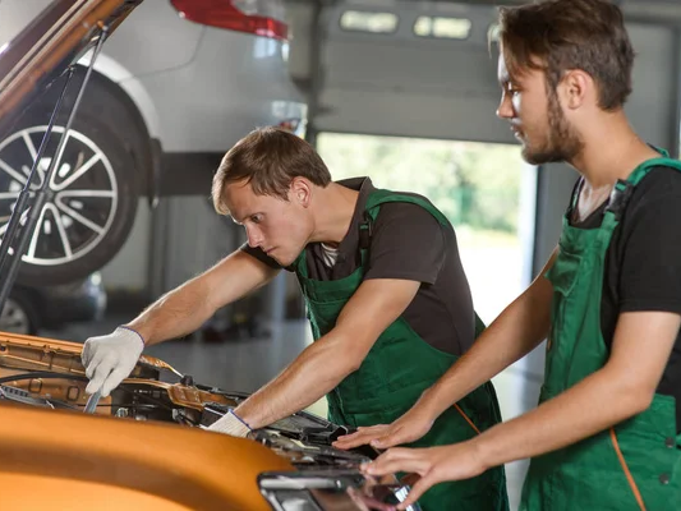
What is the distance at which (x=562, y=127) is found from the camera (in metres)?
1.25

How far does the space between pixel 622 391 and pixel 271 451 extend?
0.40m

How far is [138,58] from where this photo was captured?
438 centimetres

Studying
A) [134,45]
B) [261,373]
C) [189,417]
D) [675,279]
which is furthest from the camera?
[261,373]

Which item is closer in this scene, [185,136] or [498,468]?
[498,468]

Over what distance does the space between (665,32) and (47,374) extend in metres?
8.66

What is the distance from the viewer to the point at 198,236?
19.0 feet

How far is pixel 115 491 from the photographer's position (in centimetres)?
102

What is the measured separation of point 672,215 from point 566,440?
286 mm

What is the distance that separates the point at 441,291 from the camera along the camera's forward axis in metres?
1.88

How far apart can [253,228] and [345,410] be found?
38 cm

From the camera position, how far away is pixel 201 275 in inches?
80.7

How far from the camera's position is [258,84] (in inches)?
176

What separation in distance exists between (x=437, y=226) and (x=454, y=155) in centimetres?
1217

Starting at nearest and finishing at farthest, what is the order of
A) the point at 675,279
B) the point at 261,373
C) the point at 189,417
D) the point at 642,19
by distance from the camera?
the point at 675,279 < the point at 189,417 < the point at 261,373 < the point at 642,19

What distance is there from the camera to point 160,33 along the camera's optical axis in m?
4.37

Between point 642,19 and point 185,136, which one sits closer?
point 185,136

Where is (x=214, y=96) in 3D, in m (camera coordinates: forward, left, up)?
(4.45, 0.56, 0.70)

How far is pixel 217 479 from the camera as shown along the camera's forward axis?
1034 millimetres

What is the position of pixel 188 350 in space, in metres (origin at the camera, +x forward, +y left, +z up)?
(5.72, 0.86, -0.54)

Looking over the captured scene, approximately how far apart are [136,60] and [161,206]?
126cm

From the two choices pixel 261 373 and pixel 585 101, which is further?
pixel 261 373

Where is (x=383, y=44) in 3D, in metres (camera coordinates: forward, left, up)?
(9.14, -0.40, 1.92)
